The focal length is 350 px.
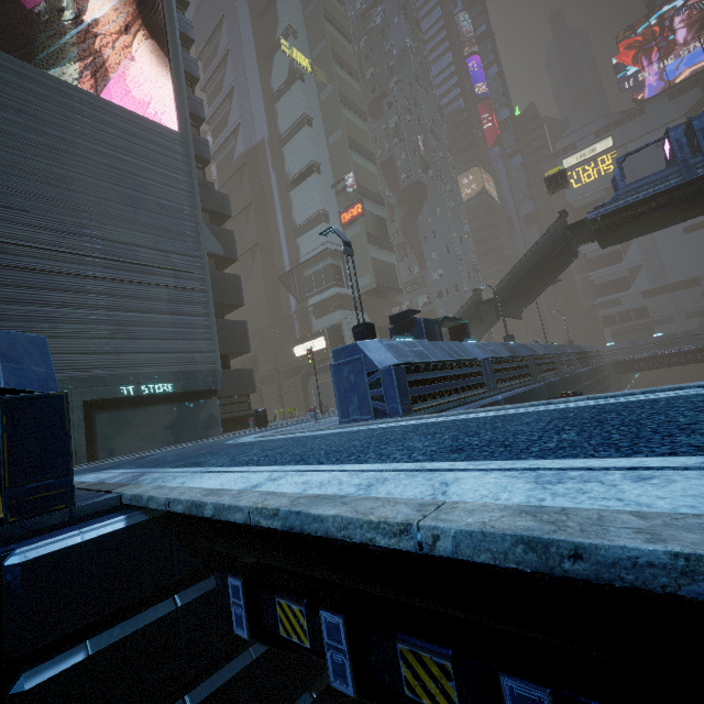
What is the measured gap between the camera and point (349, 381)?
909cm

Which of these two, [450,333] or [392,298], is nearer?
[450,333]

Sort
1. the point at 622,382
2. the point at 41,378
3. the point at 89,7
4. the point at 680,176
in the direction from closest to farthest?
the point at 41,378, the point at 680,176, the point at 89,7, the point at 622,382

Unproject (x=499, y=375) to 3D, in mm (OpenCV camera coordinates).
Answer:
(5684, 909, 13523)

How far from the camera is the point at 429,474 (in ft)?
7.45

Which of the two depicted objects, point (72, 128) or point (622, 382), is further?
point (622, 382)

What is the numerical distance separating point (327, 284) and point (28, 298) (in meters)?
29.1

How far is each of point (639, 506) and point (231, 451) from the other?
21.8ft

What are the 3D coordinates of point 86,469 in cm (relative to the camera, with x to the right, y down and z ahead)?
(-726, 320, 962)

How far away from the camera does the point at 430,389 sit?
934cm

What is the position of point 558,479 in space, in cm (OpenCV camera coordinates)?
(101, 62, 173)

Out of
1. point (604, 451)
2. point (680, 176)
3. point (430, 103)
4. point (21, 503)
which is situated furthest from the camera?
point (430, 103)

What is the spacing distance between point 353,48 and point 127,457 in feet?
186

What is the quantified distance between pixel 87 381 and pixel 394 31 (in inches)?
2769

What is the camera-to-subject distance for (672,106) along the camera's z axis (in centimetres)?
6775

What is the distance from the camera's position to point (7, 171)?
12289 millimetres

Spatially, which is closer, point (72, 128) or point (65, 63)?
point (72, 128)

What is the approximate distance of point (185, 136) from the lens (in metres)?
18.0

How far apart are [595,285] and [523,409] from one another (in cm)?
8890

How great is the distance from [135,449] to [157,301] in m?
6.10

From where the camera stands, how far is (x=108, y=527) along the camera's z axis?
3367mm

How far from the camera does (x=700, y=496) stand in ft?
4.23

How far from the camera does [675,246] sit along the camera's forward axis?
67.7m
